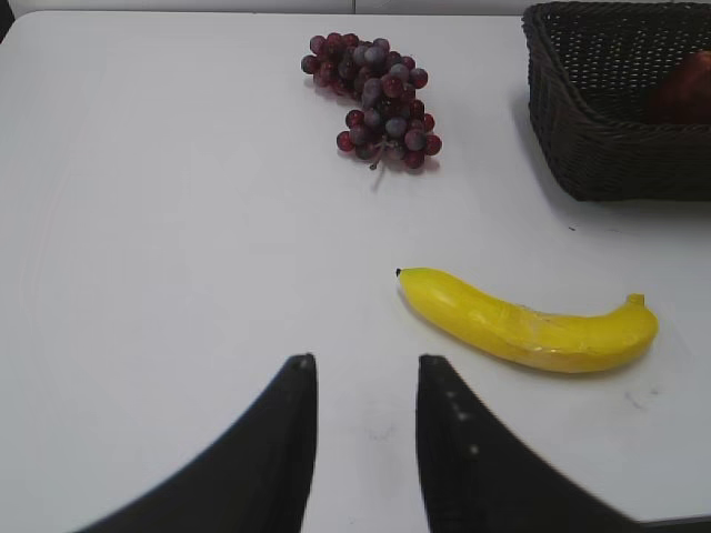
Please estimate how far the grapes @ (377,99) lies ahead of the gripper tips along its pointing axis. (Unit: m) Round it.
0.35 m.

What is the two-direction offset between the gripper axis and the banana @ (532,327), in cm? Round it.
10 cm to the right, then 9 cm down.

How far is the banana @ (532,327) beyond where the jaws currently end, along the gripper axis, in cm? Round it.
19 cm.

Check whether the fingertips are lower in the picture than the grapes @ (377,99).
Yes.

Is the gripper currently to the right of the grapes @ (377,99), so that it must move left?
No.

